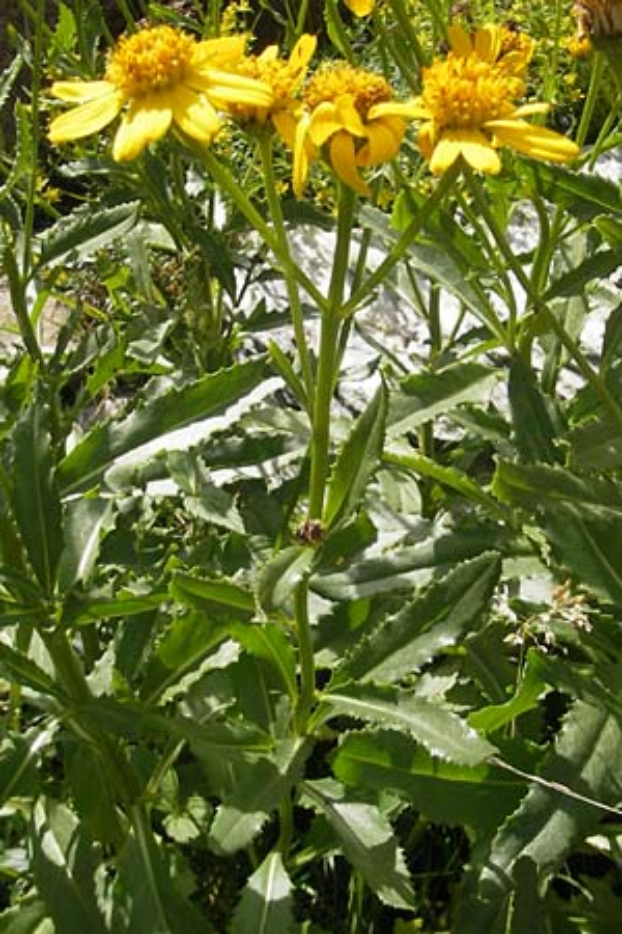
Operator: I want to know how far the green stem at (330, 355) is from the camera. Reply in plain English.
Robot: It's about 35.0 cm away.
Operator: What's the distance from my viewpoint to pixel (587, 766)? Reply in plain English.
Robot: The depth is 37.5 cm.
Operator: What is the depth separation between the flower cluster at (316, 104) and the elongated leaf at (154, 422), the farther of the two? Reply in plain English.
Robot: Close to 6.8 cm.
Operator: What's the camera depth reading for the yellow flower at (158, 90)? Reply in plain English.
Robot: I'd estimate 35.8 cm.
